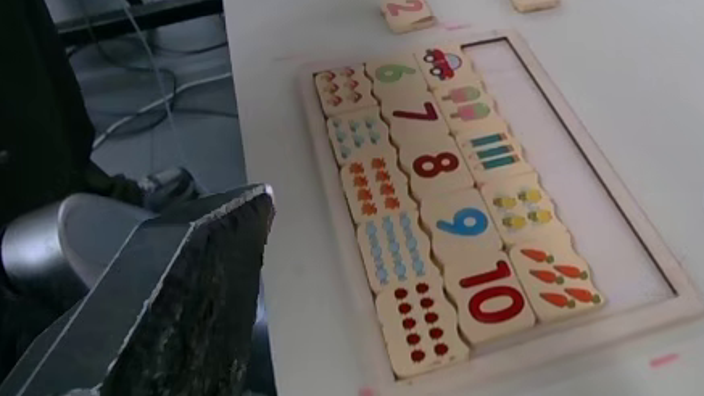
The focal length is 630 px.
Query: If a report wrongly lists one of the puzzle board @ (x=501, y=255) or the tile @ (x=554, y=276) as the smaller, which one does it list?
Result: the puzzle board
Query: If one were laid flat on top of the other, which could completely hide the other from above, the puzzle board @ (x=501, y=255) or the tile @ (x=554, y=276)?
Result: the puzzle board
